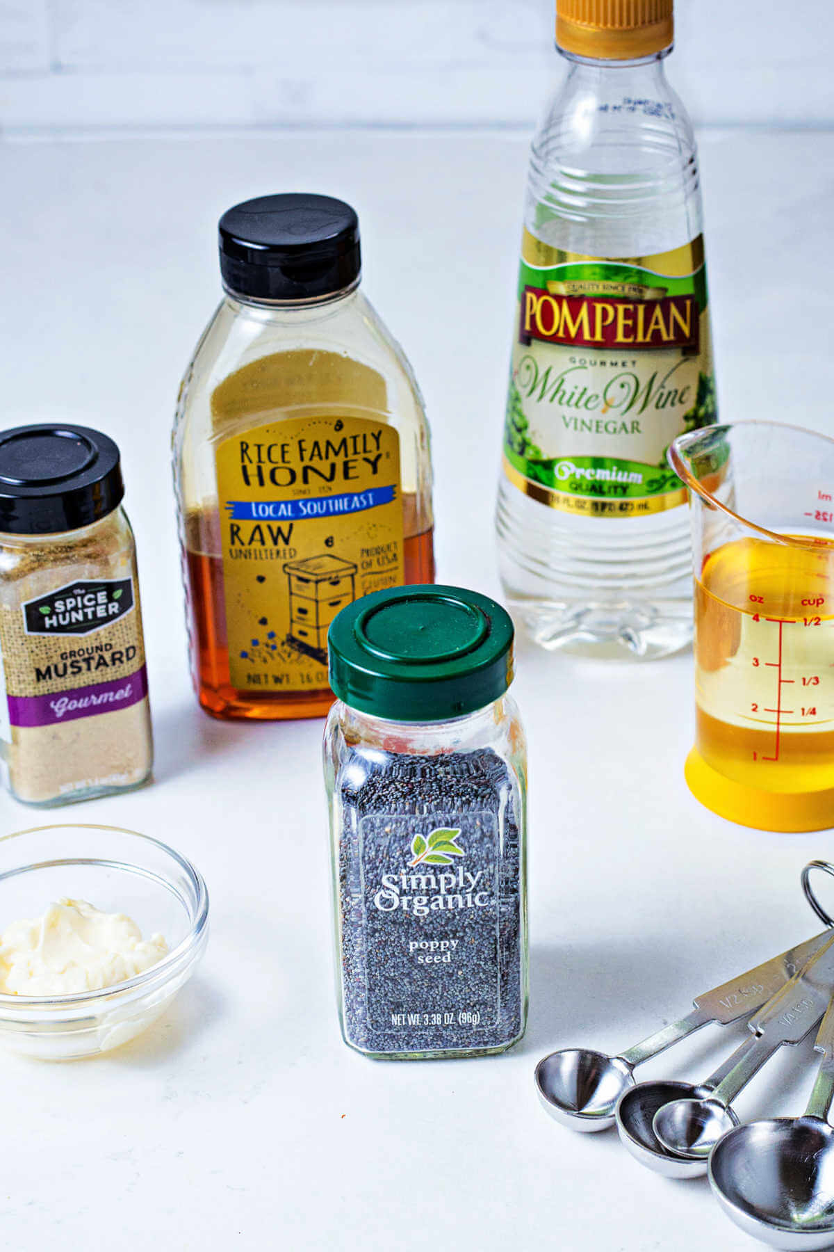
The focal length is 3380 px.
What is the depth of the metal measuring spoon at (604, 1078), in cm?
83.9
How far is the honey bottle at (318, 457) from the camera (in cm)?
94.6
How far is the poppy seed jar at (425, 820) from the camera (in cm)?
82.6
